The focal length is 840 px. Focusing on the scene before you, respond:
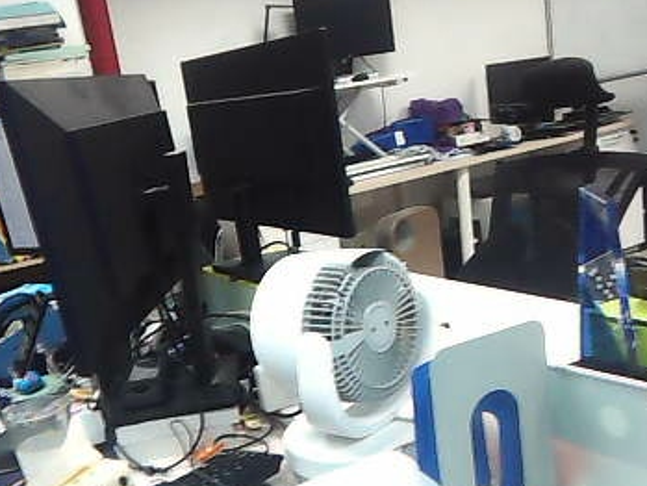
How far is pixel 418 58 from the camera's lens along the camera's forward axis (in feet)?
14.80

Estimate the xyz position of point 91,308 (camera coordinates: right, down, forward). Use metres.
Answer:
(-0.290, 0.082, 1.039)

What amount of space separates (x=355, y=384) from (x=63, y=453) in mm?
382

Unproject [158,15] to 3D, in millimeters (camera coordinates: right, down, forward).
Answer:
(-722, -989, 3742)

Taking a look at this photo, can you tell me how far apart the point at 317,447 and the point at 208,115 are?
3.102ft

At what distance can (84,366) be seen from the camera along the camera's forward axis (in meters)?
1.03

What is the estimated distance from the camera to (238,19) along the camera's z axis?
3.95 meters

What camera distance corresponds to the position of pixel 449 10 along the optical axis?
4591 millimetres

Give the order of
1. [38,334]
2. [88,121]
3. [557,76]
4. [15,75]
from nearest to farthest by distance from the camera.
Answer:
[88,121] → [38,334] → [557,76] → [15,75]

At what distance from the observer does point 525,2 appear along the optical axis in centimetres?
486.1

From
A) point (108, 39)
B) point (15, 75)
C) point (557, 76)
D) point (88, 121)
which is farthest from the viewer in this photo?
point (108, 39)

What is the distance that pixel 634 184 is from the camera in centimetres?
221.9

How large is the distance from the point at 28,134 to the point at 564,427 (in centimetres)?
69.1

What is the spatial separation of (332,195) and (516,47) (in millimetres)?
3663

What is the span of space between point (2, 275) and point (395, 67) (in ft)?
7.85

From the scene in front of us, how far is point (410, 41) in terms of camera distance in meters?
4.48

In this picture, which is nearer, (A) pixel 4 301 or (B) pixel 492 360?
(B) pixel 492 360

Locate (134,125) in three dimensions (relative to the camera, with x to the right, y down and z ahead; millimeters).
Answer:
(-285, -177, 1274)

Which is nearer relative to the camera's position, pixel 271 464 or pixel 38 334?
pixel 271 464

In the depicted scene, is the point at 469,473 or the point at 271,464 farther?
the point at 271,464

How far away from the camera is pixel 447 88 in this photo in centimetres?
463.1

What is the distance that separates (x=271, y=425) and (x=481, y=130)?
11.133 ft

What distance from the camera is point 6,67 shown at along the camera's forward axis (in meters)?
2.94
